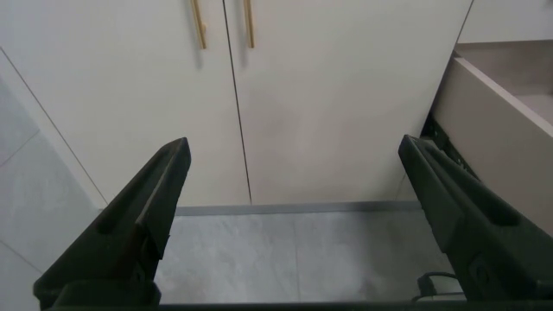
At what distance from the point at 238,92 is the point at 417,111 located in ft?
1.215

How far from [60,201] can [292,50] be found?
1.926 ft

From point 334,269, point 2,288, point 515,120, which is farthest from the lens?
point 334,269

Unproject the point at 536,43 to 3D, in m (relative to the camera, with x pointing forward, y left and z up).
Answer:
(0.559, -0.527, 0.233)

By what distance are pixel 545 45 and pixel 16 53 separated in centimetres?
100.6

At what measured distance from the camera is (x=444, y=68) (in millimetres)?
518

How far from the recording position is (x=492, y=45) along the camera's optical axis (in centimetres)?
56.0

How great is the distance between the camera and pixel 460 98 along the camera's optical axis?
514mm

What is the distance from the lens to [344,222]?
835 mm

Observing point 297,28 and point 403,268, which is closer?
point 297,28

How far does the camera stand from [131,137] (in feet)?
1.976

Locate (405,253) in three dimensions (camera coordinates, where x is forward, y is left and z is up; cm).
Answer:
(76.9, -36.0, -26.2)

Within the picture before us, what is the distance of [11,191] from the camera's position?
508mm

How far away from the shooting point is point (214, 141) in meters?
0.616

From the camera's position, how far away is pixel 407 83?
53.6 centimetres

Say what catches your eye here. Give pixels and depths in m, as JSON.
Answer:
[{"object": "cabinet doors", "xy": [327, 87], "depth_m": 0.537}]

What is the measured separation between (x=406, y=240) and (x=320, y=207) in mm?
259

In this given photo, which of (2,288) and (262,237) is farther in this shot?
(262,237)
